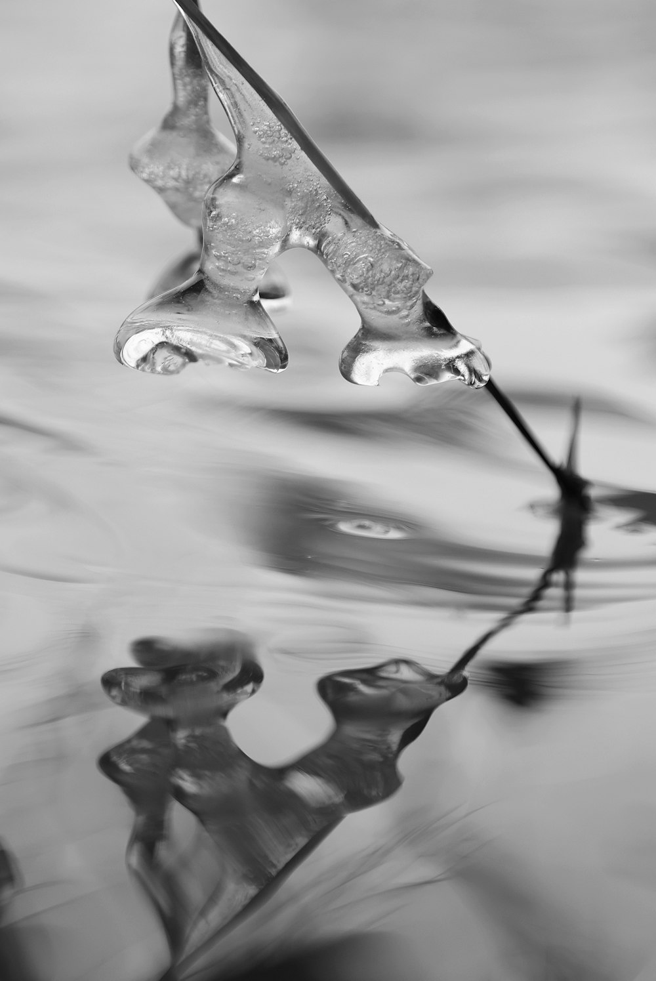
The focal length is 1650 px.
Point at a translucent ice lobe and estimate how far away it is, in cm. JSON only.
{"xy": [184, 138], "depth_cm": 27.4}
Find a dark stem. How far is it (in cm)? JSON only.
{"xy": [525, 431], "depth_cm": 25.5}
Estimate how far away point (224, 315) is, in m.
0.223
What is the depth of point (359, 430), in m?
0.297
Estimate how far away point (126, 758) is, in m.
0.208
